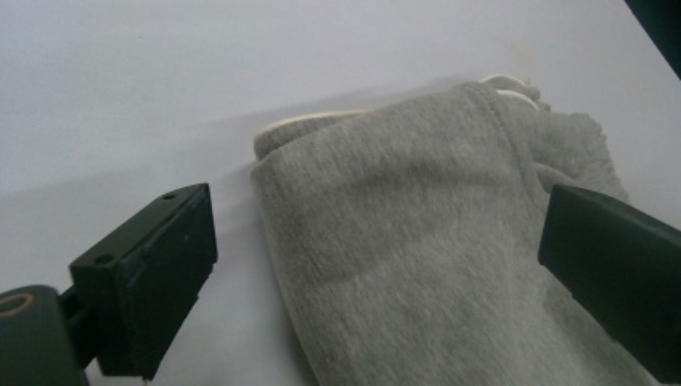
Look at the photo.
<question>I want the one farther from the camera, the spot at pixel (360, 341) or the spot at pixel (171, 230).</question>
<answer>the spot at pixel (360, 341)</answer>
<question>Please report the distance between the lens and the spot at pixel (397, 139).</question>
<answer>~0.113 m</answer>
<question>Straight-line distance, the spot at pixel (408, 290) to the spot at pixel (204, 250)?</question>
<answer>~0.064 m</answer>
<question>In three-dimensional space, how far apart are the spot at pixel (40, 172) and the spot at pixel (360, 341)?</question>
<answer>~0.112 m</answer>
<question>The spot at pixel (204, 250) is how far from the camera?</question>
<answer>~0.089 m</answer>
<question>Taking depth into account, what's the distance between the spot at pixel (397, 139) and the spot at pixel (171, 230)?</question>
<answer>~0.072 m</answer>
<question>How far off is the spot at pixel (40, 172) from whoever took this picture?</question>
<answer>~0.108 m</answer>
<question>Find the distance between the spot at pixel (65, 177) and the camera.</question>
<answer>~0.110 m</answer>
